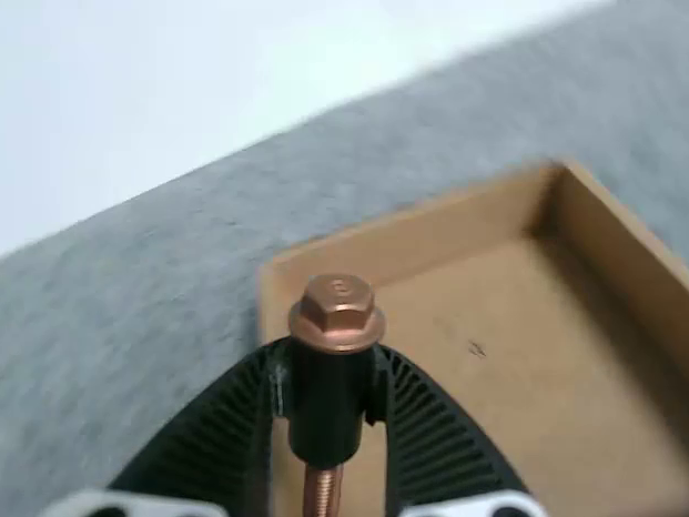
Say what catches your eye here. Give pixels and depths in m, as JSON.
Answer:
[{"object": "black sleeve", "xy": [326, 407], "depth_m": 0.114}, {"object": "bolt", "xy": [338, 313], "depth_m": 0.106}]

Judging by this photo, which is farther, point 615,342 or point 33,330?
point 33,330

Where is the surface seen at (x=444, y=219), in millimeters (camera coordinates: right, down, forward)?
(51, -20, 252)

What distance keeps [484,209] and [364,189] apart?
0.362ft

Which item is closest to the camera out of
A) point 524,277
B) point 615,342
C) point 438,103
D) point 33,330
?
point 615,342

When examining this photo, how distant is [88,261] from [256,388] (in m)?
0.327

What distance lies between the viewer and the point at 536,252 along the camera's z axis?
256 millimetres

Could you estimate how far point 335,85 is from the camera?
0.435 metres

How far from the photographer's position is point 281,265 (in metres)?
0.248

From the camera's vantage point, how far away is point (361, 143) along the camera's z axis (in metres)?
0.389

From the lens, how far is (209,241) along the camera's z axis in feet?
1.158

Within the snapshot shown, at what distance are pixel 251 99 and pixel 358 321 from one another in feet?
1.149

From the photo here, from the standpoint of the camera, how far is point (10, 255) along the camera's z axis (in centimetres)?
42.0

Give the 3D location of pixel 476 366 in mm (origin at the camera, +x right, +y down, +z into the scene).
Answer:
(59, 48, 221)

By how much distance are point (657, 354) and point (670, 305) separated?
0.078ft

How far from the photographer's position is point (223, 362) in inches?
10.59

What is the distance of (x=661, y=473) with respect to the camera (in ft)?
0.556

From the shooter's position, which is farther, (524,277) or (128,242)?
(128,242)
